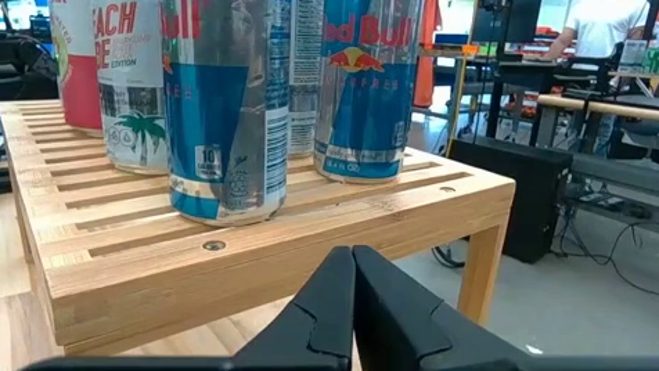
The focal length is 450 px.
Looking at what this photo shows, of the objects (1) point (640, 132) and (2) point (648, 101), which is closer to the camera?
(2) point (648, 101)

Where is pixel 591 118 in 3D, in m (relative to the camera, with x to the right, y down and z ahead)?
(1.536, -0.394, 2.653)

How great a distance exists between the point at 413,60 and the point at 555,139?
301.5 centimetres

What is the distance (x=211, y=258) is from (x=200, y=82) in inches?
2.61

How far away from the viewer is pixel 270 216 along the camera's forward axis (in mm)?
202

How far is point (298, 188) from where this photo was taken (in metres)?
0.24

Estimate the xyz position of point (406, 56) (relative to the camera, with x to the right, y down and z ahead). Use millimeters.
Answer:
(40, -68, 236)

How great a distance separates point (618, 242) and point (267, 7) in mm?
3251

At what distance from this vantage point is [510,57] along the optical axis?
317.8 cm

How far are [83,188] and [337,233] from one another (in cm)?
12.8

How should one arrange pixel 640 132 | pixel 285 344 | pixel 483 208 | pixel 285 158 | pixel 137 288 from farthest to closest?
1. pixel 640 132
2. pixel 483 208
3. pixel 285 158
4. pixel 137 288
5. pixel 285 344

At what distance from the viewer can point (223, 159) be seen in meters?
0.18

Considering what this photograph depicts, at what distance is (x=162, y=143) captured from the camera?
243 mm

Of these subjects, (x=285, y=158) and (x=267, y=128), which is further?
(x=285, y=158)

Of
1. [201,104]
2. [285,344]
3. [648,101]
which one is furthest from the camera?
[648,101]

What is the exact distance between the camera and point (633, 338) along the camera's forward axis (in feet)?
6.12

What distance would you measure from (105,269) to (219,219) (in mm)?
51

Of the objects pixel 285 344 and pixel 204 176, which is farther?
pixel 204 176

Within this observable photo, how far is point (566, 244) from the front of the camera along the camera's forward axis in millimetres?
2737

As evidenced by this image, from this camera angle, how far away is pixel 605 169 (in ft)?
7.97

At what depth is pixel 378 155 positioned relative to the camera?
0.25m

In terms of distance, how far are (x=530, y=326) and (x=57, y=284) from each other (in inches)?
82.00

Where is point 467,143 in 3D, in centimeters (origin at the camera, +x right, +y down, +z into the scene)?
(76.8, -23.7, 252.2)
